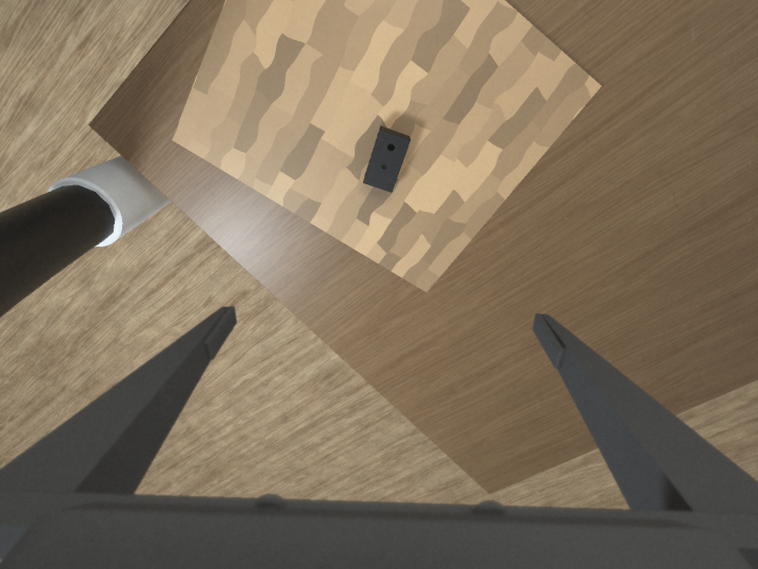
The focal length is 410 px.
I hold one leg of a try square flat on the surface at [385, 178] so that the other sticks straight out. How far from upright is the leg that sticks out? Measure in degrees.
0 deg
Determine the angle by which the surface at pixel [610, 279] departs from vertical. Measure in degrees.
90 deg
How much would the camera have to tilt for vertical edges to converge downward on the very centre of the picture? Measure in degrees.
30 deg
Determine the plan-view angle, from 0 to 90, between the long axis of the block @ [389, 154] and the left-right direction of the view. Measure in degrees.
72 deg
